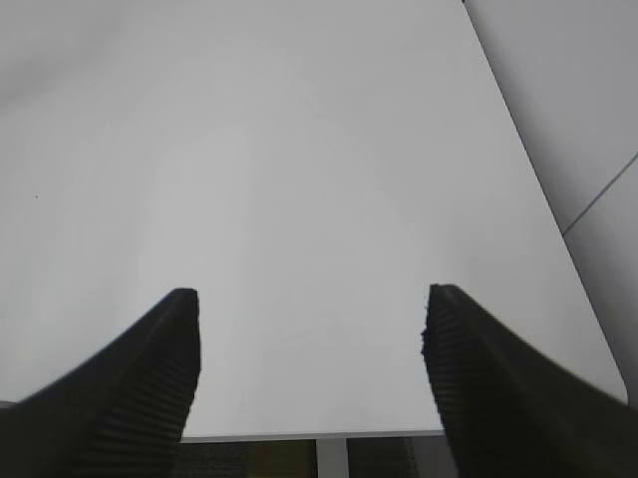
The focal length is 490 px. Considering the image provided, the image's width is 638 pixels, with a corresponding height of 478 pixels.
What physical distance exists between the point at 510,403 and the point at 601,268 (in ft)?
1.345

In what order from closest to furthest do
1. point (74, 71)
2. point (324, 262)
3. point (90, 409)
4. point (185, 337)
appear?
point (90, 409) < point (185, 337) < point (324, 262) < point (74, 71)

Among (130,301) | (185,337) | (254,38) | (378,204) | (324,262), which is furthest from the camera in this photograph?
(254,38)

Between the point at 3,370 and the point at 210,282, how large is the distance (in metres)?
0.144

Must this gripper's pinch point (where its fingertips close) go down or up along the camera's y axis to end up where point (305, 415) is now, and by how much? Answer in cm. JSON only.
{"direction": "down", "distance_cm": 10.7}

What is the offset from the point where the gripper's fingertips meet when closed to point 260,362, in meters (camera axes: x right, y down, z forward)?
(-0.042, 0.076, 0.229)

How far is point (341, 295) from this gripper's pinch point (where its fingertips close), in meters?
0.273

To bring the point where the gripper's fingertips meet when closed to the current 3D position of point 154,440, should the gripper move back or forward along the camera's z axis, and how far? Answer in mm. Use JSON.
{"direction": "back", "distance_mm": 32}

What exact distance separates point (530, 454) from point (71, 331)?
34.6 centimetres

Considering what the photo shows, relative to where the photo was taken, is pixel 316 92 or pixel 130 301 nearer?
pixel 130 301

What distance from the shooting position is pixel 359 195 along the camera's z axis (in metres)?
0.456

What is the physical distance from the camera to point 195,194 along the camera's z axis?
43.0cm

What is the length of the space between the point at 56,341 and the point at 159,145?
0.196m

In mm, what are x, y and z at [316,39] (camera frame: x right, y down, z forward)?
(-6, -220, 595)

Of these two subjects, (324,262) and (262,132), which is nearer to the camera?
(324,262)

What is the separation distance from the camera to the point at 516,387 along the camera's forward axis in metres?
0.076

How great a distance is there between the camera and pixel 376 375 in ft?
1.169

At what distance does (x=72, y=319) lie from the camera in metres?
0.349

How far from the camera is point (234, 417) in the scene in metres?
0.326

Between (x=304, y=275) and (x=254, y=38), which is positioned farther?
(x=254, y=38)

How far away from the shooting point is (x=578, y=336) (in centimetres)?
40.1

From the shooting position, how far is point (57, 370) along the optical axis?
327mm

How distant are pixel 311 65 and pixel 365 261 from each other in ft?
0.870

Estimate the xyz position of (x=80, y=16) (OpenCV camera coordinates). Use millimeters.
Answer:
(-273, -231, 558)

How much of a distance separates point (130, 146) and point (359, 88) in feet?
0.829

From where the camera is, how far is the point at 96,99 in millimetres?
484

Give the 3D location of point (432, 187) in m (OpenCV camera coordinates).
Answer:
(0.107, -0.032, 0.474)
